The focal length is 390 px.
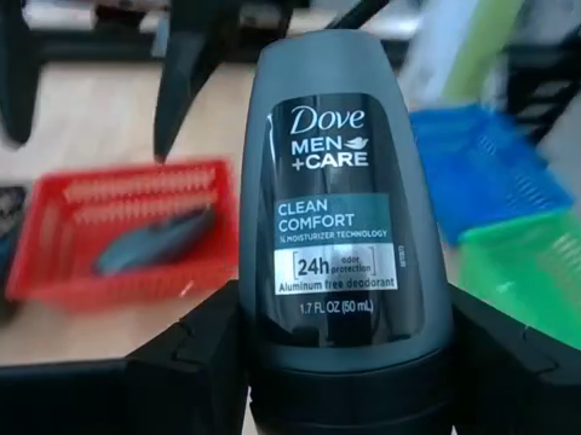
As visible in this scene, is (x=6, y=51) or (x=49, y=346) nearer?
(x=6, y=51)

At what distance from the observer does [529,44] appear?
65.5 cm

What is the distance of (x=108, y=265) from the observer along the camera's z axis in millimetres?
284

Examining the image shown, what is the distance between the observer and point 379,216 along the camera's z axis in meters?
0.081

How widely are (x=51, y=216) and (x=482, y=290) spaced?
0.345 m

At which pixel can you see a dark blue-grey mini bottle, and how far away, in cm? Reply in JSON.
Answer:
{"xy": [346, 207], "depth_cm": 8.2}

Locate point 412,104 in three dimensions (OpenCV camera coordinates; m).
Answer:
(0.168, -0.156, 0.534)

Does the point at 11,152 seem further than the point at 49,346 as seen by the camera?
Yes

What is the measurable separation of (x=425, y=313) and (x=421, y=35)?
0.502m

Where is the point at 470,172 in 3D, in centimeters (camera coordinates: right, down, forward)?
(21.1, -5.3, 45.1)

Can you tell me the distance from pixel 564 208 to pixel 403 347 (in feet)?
1.147

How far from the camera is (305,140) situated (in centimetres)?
8.7

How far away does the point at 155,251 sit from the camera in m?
0.297

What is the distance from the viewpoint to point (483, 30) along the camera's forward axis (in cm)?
44.0

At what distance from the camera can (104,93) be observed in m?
0.495

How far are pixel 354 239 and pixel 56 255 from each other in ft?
0.994

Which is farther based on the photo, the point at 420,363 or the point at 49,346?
the point at 49,346

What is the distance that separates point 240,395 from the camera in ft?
0.273
